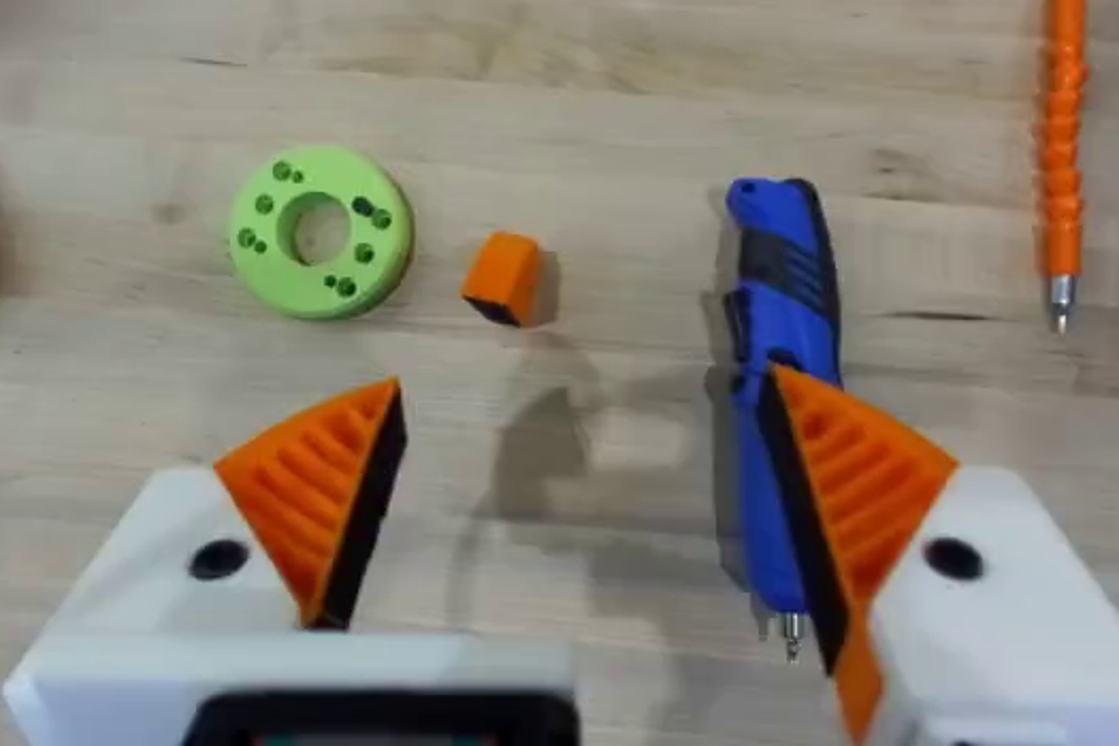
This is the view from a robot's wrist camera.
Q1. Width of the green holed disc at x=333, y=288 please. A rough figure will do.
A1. 9 centimeters

